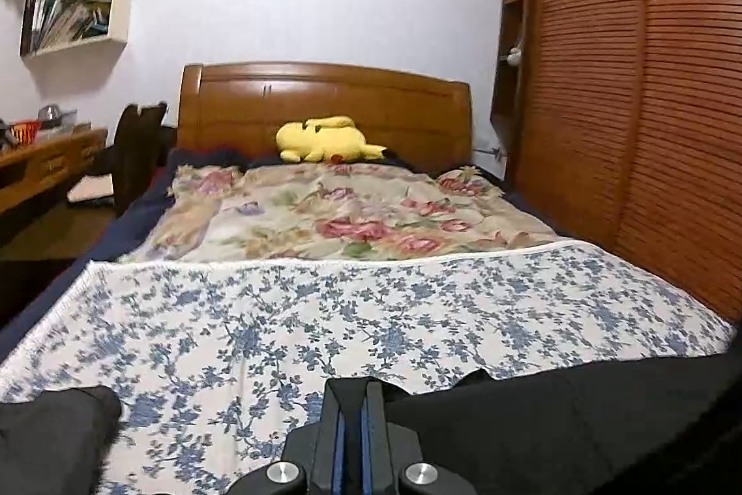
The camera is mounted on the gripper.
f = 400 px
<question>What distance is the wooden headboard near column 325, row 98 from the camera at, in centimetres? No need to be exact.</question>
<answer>about 162 centimetres</answer>
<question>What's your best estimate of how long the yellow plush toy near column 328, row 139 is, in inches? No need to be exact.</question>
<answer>about 15 inches</answer>
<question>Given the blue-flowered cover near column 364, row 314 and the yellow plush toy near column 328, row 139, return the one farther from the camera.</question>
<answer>the yellow plush toy</answer>
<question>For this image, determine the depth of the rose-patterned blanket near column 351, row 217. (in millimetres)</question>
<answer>about 1120 millimetres</answer>
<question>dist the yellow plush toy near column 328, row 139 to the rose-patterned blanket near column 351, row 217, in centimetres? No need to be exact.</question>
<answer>about 60 centimetres</answer>
